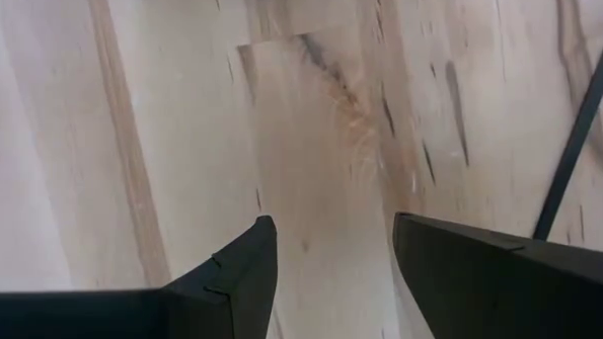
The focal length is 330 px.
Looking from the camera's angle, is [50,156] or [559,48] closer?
[559,48]

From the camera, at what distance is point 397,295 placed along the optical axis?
0.411 ft

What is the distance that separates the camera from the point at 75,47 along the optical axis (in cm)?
12.4

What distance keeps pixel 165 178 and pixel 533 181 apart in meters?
0.14

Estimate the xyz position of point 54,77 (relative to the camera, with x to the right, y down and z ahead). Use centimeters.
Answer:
(-9.5, -3.5, 12.6)

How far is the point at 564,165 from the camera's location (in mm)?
112

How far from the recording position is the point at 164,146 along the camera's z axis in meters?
0.13

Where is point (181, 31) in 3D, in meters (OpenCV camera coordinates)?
(-0.043, -0.050, 0.119)

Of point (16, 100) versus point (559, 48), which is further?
point (16, 100)

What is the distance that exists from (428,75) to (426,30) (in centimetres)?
1.5

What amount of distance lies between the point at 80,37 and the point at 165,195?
0.220 feet

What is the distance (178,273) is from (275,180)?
0.183ft

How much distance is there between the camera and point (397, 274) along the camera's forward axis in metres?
0.12

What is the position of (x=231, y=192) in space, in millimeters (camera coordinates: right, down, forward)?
(-27, 9, 126)

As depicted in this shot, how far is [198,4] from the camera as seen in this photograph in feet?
0.38

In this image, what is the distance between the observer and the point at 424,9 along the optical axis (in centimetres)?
10.9

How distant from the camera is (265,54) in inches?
4.60

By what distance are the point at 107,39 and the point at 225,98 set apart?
0.05m

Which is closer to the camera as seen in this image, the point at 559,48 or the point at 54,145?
the point at 559,48

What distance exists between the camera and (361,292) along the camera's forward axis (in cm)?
12.7

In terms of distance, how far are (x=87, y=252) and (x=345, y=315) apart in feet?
0.36
